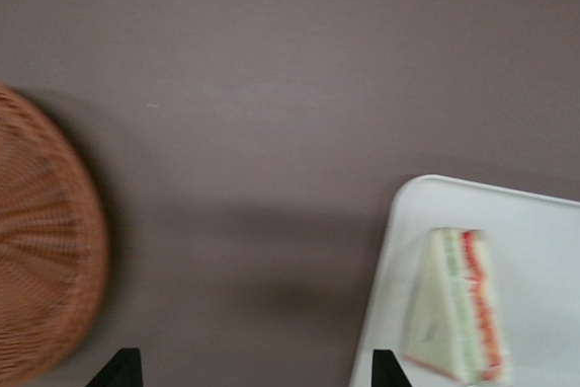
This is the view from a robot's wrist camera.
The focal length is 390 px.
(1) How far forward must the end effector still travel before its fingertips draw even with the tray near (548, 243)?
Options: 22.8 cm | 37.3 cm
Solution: 22.8 cm
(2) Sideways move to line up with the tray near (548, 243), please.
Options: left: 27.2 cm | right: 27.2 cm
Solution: right: 27.2 cm
